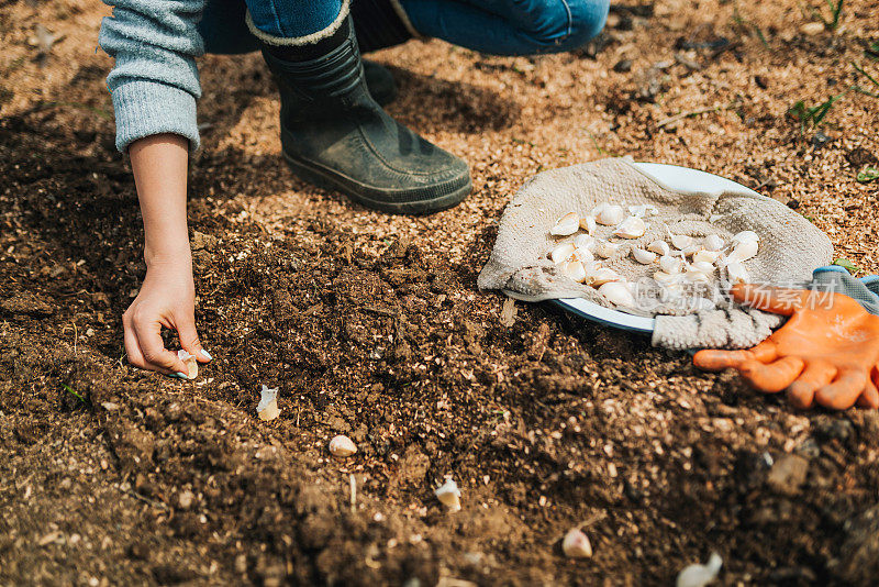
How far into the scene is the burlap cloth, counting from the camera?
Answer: The estimated depth of the burlap cloth from the camera is 849 mm.
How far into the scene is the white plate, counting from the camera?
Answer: The estimated depth of the white plate from the camera is 873 mm.
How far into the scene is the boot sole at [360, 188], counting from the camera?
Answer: The estimated depth of the boot sole at [360, 188] from the camera is 918 mm.
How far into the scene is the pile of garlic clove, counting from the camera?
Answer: The estimated depth of the pile of garlic clove from the camera is 807 mm.
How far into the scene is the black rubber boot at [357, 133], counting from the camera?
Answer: The estimated depth of the black rubber boot at [357, 133] from the camera is 914 mm.
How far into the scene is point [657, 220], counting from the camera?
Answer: The estimated depth of point [657, 220] from the camera is 847 mm.
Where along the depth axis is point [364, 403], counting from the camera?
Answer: The distance between the camera and point [364, 403] comes out to 738 mm.
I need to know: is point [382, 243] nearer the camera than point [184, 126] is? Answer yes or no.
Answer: No.
